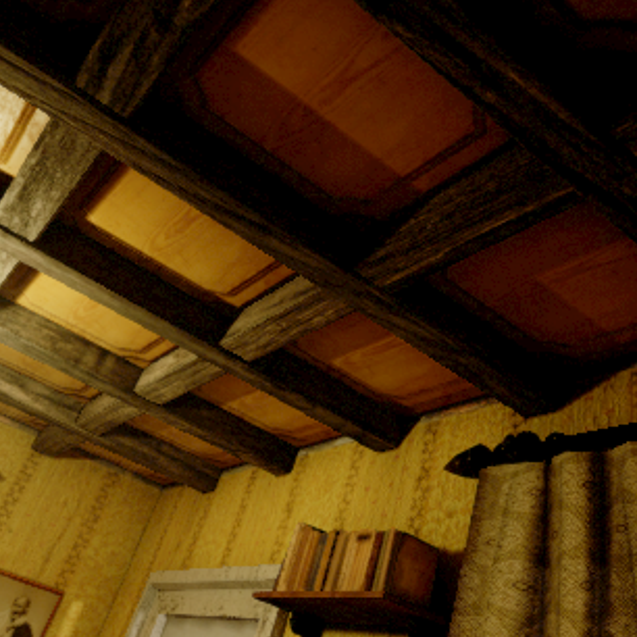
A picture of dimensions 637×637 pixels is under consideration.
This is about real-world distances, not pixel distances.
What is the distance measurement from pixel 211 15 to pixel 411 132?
1.71ft

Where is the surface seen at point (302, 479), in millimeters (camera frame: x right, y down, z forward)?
(-54, 742, 3424)

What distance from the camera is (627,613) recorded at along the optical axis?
151 cm

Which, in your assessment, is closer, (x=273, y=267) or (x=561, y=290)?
(x=561, y=290)

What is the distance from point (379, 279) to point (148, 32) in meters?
0.90

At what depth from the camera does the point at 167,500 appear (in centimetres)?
479

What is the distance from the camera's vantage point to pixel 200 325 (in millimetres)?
2528

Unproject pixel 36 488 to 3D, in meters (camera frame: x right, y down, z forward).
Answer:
(-1.69, 0.98, 4.56)

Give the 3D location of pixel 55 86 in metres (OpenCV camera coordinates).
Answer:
(-0.61, -0.55, 1.57)

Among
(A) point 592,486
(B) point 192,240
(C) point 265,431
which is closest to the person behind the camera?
(A) point 592,486

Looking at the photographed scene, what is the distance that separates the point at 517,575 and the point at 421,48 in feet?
4.39

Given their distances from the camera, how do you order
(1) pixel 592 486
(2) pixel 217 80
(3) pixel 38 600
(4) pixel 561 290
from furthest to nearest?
(3) pixel 38 600
(4) pixel 561 290
(1) pixel 592 486
(2) pixel 217 80

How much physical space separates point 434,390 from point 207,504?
2.07 m

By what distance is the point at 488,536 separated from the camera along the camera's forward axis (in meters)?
1.96

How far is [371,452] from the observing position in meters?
3.03

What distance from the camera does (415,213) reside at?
172cm

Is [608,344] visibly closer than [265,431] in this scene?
Yes

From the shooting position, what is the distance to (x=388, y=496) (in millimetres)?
2789

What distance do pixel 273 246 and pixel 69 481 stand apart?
3357 mm

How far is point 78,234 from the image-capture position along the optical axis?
2.36 m

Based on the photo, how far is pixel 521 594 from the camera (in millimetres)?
1763

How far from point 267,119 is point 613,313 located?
3.71 feet

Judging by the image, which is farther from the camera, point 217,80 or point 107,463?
point 107,463
